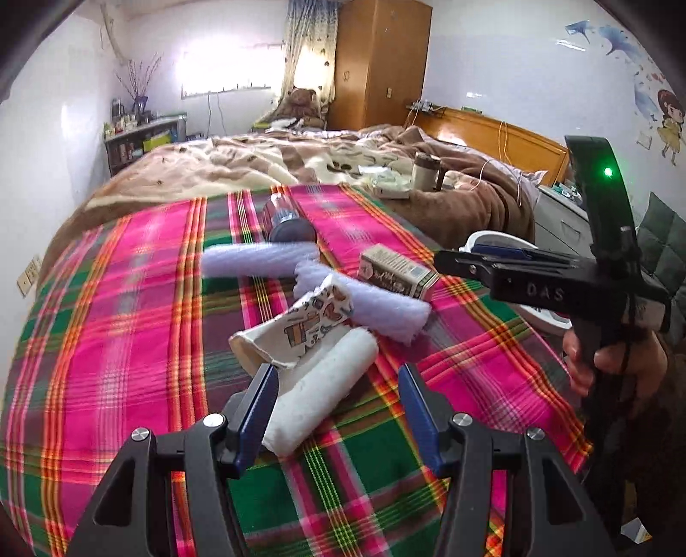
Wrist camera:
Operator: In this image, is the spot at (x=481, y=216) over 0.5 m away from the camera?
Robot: yep
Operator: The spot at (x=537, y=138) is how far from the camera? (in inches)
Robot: Approximately 36.8 in.
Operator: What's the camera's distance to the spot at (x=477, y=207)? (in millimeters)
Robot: 751 mm from the camera.
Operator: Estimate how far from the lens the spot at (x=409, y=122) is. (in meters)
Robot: The spot at (x=409, y=122) sits about 1.791 m away.
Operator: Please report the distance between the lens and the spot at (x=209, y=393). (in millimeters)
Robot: The spot at (x=209, y=393) sits about 153 mm away.
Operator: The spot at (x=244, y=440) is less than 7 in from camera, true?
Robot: yep
